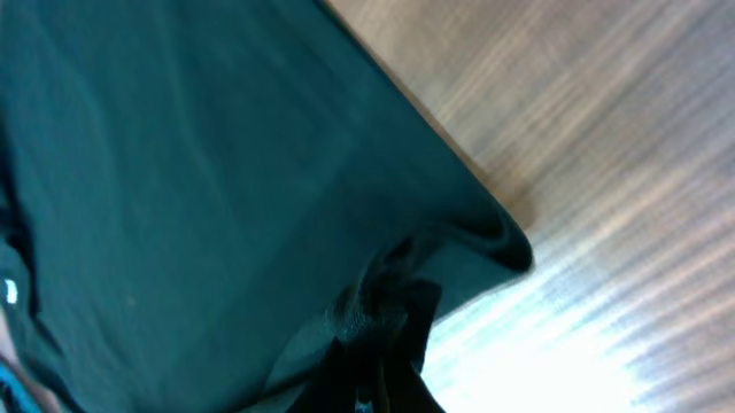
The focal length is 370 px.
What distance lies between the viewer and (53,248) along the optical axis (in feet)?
1.16

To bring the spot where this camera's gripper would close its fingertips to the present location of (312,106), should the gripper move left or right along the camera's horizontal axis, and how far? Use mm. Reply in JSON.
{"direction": "left", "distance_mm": 23}

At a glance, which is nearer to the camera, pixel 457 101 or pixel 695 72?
pixel 695 72

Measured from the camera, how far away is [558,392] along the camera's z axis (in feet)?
0.51

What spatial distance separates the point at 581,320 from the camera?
142mm

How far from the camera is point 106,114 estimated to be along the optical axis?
24.3cm

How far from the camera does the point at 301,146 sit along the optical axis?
17.6cm

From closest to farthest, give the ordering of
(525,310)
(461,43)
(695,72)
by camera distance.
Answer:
(695,72) < (461,43) < (525,310)

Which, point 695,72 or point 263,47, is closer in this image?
point 695,72

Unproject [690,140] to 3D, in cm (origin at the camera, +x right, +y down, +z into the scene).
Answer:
(9.8, -1.9, 11.0)

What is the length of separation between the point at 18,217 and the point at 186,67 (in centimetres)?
32.2

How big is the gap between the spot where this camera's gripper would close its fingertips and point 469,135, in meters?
0.09

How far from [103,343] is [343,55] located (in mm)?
392

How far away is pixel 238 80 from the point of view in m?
0.18

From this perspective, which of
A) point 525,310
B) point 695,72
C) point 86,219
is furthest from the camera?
point 86,219

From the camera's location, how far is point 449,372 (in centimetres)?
17.9

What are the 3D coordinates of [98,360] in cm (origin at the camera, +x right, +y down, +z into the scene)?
(-28.4, 16.6, 39.4)

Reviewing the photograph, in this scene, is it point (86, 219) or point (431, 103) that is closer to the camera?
point (431, 103)

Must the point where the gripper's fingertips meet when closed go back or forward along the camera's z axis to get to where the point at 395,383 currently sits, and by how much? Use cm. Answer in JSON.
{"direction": "back", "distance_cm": 3.2}

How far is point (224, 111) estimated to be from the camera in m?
0.19

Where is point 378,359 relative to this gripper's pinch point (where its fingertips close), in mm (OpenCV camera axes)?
(3, -5, -23)

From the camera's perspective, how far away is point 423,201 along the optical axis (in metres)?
0.15

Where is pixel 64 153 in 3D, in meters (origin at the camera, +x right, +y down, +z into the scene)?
(-0.232, -0.041, 0.286)

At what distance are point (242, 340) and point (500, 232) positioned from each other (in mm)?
190

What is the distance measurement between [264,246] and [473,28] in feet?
0.49

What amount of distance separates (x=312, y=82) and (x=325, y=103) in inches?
0.43

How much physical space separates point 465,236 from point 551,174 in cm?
4.0
